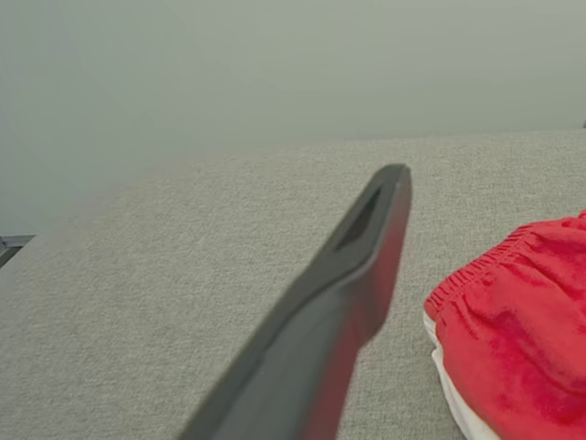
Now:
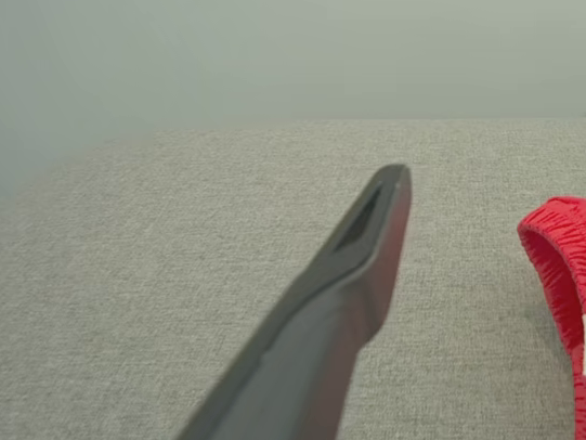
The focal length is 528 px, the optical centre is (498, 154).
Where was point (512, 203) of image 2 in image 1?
[517, 205]
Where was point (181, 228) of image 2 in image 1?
[229, 239]
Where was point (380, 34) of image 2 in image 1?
[386, 61]
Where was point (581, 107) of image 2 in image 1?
[576, 120]
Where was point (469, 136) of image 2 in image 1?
[475, 149]
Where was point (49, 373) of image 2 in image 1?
[131, 362]
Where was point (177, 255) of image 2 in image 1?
[228, 261]
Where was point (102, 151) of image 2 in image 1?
[146, 177]
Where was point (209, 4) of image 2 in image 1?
[227, 40]
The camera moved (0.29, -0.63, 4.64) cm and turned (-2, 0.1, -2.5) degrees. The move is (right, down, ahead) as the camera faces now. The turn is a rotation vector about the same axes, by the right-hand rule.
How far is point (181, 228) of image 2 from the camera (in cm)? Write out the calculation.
Match in image 1: (229, 239)
Lens distortion: small
With the camera's turn undone = (229, 239) rotated by (2, -0.1, 2.5) degrees = (226, 209)
Parallax in x = 226 - 181 = 45 px
Pixels from centre = 226 - 498 = -272 px
Depth = (focal length * move right - pixels from centre * move ahead) / parallax = (528 * 0.29 - (-272) * 4.64) / 45 = (153.12 - (-1262.08)) / 45 = 1415.2 / 45 = 31.4 cm
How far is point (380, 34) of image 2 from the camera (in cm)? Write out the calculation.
Match in image 1: (386, 61)
Lens distortion: small
With the camera's turn undone = (386, 61) rotated by (2, -0.1, 2.5) degrees = (389, 37)
Parallax in x = 389 - 380 = 9 px, too small to triangulate
Depth ≈ 68.9 cm
